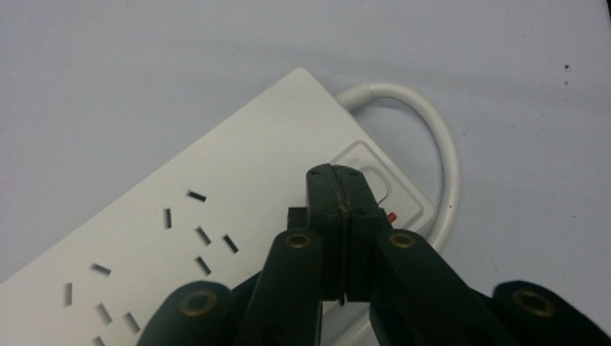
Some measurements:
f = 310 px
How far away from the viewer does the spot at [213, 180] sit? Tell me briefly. 12.6 cm or so.
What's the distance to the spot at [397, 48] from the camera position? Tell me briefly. Somewhere near 16.9 cm.
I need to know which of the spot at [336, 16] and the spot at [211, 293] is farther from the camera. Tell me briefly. Looks like the spot at [336, 16].
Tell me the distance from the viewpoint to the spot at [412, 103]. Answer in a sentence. It's about 15.4 cm away.
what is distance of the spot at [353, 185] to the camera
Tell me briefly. 8.9 cm, roughly.
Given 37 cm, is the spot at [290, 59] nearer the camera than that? Yes
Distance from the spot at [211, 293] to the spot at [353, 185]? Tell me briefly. Looks like 4.7 cm.
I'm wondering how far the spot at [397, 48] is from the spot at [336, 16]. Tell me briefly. ~3.8 cm
